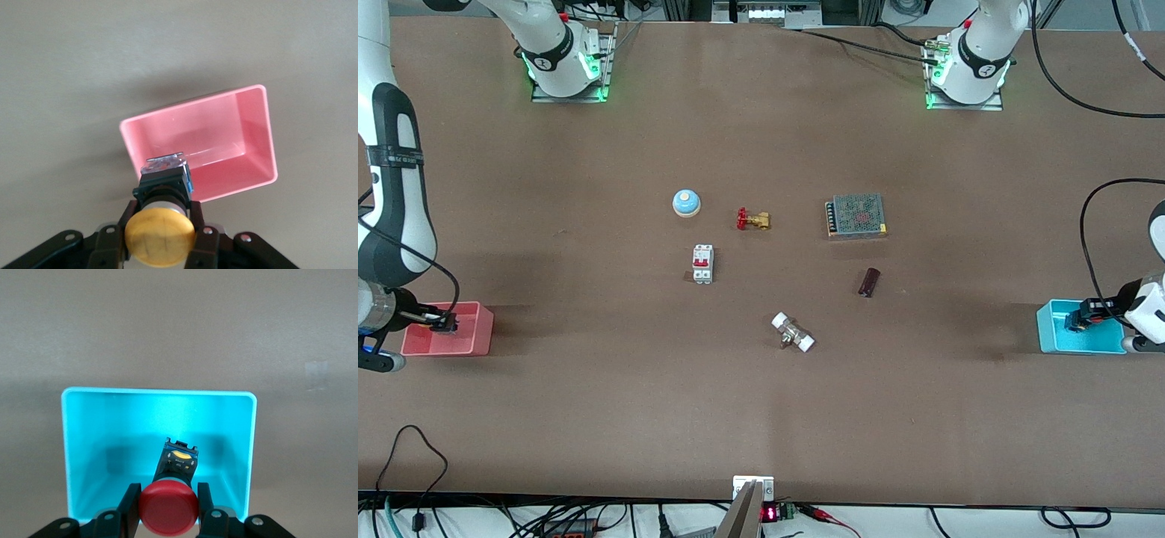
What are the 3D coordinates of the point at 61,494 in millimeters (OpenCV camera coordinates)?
(-129, 100, 255)

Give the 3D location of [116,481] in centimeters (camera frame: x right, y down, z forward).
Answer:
(-6.4, 8.0, 23.9)

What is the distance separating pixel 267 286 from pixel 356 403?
156 millimetres

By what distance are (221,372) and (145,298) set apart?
4.08 inches

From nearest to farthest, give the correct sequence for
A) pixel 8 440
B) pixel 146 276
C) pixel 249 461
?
pixel 249 461, pixel 146 276, pixel 8 440

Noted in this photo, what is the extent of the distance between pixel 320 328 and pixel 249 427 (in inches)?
5.55

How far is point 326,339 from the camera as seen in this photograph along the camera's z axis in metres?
0.23

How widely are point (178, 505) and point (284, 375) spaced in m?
0.17

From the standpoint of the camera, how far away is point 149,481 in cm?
24.1

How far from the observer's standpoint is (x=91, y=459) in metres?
0.21

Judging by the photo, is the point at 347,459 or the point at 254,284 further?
the point at 347,459

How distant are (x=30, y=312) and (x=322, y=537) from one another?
40.0cm

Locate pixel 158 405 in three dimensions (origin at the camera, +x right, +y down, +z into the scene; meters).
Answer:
(-0.021, 0.002, 0.241)

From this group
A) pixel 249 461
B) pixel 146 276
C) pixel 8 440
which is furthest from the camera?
pixel 8 440

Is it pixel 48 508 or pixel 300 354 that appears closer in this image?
pixel 300 354

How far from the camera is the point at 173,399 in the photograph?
24.0cm

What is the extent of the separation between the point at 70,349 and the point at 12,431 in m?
0.11

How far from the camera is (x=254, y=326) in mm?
231

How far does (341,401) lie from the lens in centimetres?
24.4

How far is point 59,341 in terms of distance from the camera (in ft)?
0.76

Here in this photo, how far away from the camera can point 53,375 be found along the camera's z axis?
23.6 centimetres

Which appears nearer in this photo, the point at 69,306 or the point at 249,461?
the point at 249,461

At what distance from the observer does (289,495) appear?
0.848 ft
